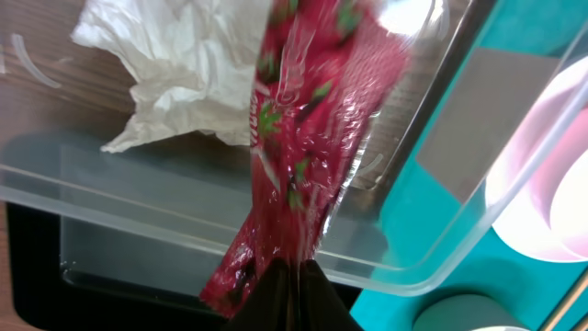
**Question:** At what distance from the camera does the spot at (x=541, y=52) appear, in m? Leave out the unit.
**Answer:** 0.138

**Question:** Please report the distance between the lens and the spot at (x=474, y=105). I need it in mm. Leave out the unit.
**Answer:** 171

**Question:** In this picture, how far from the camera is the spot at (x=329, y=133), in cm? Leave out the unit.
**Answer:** 9.9

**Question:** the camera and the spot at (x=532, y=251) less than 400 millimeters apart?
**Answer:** yes

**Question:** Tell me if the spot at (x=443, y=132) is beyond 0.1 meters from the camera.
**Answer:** yes

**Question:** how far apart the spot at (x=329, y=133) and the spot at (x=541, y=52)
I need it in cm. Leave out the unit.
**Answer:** 11.9

